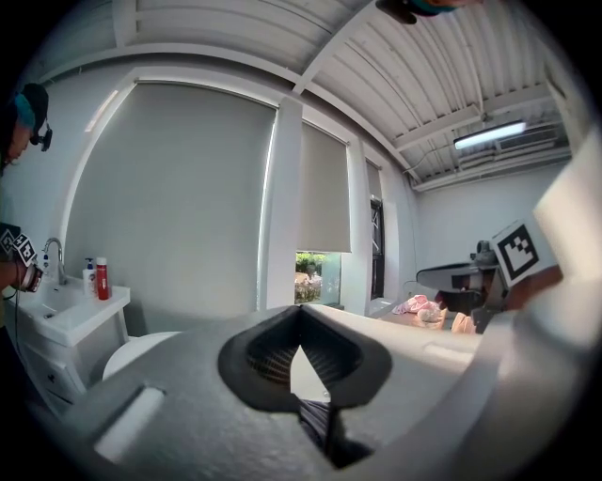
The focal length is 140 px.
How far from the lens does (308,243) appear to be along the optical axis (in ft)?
4.079

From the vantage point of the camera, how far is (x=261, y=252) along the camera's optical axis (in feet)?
3.216

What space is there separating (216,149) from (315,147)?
3.277 ft

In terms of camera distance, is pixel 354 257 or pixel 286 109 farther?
pixel 354 257

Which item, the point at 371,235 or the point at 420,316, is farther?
the point at 371,235

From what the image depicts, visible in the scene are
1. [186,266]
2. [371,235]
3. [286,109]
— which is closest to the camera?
[186,266]

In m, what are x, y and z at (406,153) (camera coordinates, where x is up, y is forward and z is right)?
(1.534, 2.042, 1.951)

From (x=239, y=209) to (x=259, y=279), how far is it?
517mm

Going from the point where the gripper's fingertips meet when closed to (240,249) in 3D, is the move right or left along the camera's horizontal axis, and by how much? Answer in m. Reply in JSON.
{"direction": "left", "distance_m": 0.428}

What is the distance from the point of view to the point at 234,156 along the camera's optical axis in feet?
3.114

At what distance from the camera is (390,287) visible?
1.855 metres

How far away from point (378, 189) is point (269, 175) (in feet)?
6.146

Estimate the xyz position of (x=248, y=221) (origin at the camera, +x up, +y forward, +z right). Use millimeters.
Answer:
(110, 986, -377)

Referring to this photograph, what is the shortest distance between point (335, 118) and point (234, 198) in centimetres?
148.1

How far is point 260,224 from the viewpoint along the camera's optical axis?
1030mm

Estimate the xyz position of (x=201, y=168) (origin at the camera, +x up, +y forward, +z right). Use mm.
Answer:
(475, 819, -694)

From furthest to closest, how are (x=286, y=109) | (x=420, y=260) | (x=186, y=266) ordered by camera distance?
(x=420, y=260) → (x=286, y=109) → (x=186, y=266)

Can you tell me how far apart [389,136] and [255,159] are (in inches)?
84.81

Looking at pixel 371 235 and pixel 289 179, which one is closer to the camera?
pixel 289 179

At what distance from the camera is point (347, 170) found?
1.654 meters

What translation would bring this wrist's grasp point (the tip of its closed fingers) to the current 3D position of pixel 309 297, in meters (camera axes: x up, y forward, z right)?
(-0.609, 1.354, 0.088)

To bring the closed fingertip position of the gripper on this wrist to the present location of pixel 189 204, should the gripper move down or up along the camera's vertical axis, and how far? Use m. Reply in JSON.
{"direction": "up", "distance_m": 0.262}

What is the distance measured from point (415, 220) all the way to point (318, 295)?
8.266ft

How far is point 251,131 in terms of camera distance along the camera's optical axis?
1.031 m

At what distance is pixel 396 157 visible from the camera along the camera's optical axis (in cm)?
194.9

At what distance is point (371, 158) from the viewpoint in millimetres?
1934

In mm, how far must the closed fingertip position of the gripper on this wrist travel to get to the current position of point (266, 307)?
864
